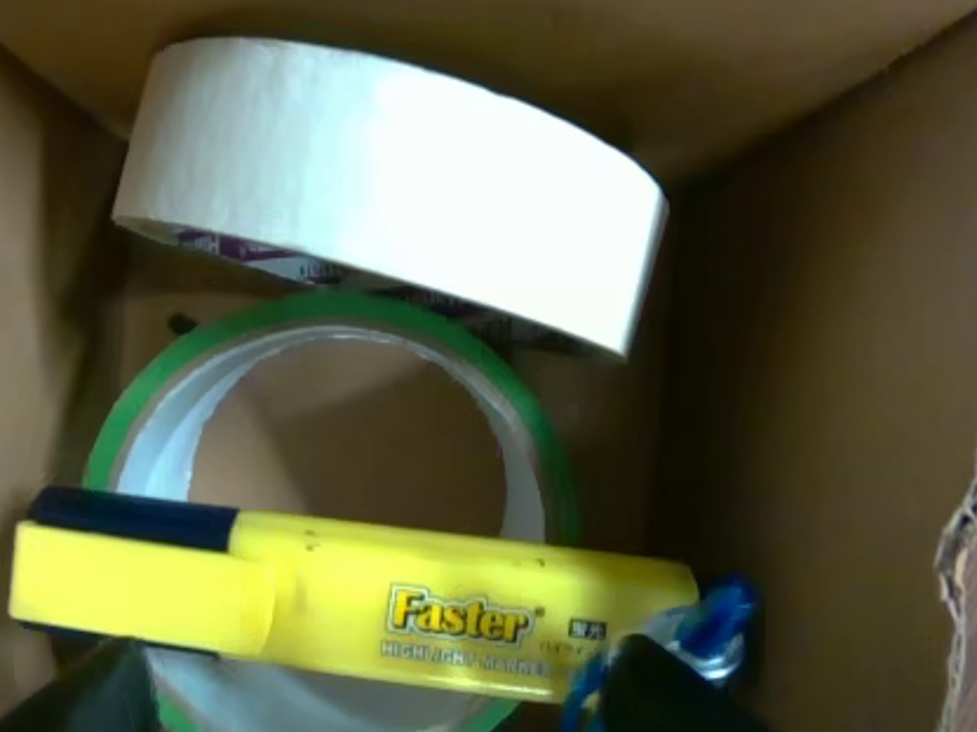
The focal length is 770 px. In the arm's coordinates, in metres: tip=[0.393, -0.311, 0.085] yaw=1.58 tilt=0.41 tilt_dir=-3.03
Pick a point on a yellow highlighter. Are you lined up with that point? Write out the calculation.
Yellow highlighter: pixel (475, 615)
Going straight down, the gripper lands at: (393, 619)
Gap right in the picture: about 0.013 m
Gap up in the picture: about 0.001 m
Picture right, in the arm's axes = (cos(yaw), sin(yaw)) = (cos(1.58), sin(1.58)) = (-0.009, 1.000)
Picture up, in the arm's axes = (-sin(yaw), cos(yaw)) = (-1.000, -0.009)
Move = gap right * picture right + gap up * picture up = 0.013 * (-0.009, 1.000) + 0.001 * (-1.000, -0.009) = (-0.001, 0.013) m
New position = tip + move = (0.393, -0.311) + (-0.001, 0.013) = (0.392, -0.298) m
Length of the move = sqrt((-0.001)^2 + 0.013^2) = 0.013 m
Lined up (within 0.02 m)? 0.013 < 0.02, so yes
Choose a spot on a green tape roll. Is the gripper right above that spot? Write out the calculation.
Green tape roll: pixel (163, 409)
Going straight down, the gripper lands at: (393, 619)
Gap right in the picture: about -0.043 m
Gap up in the picture: about 0.031 m
Picture right, in the arm's axes = (cos(yaw), sin(yaw)) = (cos(1.58), sin(1.58)) = (-0.009, 1.000)
Picture up, in the arm's axes = (-sin(yaw), cos(yaw)) = (-1.000, -0.009)
Move = gap right * picture right + gap up * picture up = -0.043 * (-0.009, 1.000) + 0.031 * (-1.000, -0.009) = (-0.031, -0.043) m
New position = tip + move = (0.393, -0.311) + (-0.031, -0.043) = (0.362, -0.354) m
Length of the move = sqrt((-0.031)^2 + (-0.043)^2) = 0.053 m
Lined up (within 0.02 m)? 0.053 >= 0.02, so no
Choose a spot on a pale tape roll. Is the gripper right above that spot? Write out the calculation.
Pale tape roll: pixel (313, 148)
Going straight down, the gripper lands at: (393, 619)
Gap right in the picture: about -0.009 m
Gap up in the picture: about 0.066 m
Picture right, in the arm's axes = (cos(yaw), sin(yaw)) = (cos(1.58), sin(1.58)) = (-0.009, 1.000)
Picture up, in the arm's axes = (-sin(yaw), cos(yaw)) = (-1.000, -0.009)
Move = gap right * picture right + gap up * picture up = -0.009 * (-0.009, 1.000) + 0.066 * (-1.000, -0.009) = (-0.066, -0.010) m
New position = tip + move = (0.393, -0.311) + (-0.066, -0.010) = (0.327, -0.321) m
Length of the move = sqrt((-0.066)^2 + (-0.010)^2) = 0.067 m
Lined up (within 0.02 m)? 0.067 >= 0.02, so no
